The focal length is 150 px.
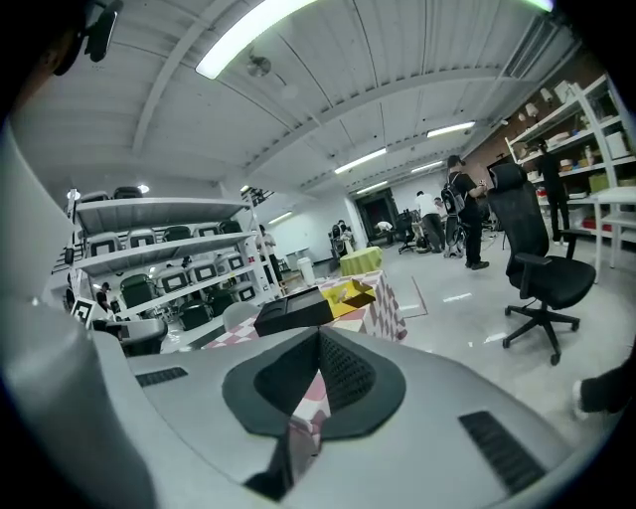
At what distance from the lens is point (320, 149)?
290.1 cm

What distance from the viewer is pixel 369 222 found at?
215.18 inches

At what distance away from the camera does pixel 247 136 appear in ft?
6.186

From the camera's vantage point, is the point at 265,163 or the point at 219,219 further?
the point at 265,163

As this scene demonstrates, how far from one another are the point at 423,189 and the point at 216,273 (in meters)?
6.421

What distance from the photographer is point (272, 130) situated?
1.956m

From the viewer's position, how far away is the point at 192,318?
115.8cm

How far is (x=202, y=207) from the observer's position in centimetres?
145.5

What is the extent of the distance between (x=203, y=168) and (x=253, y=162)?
3.147ft

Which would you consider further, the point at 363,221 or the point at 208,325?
the point at 363,221

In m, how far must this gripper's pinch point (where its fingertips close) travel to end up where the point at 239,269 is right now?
1.779

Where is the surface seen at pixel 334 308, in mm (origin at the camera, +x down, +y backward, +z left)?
(192, -493, -50)

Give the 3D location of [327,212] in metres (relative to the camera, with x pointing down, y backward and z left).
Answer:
(-1.428, -5.157, -0.270)

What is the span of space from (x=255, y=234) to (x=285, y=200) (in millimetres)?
3624

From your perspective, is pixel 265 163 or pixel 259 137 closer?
pixel 259 137

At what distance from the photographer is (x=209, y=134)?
1.507m

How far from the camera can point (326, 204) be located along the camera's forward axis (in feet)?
16.804

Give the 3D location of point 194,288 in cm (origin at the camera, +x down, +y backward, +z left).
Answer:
(32.7, -110.5, 113.8)

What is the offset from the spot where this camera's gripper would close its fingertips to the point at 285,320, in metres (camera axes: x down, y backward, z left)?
(0.165, -0.344, 0.102)

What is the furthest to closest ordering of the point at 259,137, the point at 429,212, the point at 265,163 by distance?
the point at 429,212 > the point at 265,163 > the point at 259,137

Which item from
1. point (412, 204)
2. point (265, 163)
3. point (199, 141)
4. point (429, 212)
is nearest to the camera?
point (199, 141)

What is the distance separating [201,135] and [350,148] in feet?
10.021

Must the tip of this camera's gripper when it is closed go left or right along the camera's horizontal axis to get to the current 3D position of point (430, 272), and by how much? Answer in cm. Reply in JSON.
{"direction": "right", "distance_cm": 196.7}

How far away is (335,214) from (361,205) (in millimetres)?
1183

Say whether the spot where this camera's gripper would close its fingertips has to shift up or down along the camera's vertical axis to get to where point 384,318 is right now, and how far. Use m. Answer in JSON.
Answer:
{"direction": "down", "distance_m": 0.242}

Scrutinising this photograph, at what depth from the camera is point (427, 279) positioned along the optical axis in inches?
82.21

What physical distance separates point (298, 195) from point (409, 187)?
4.046 metres
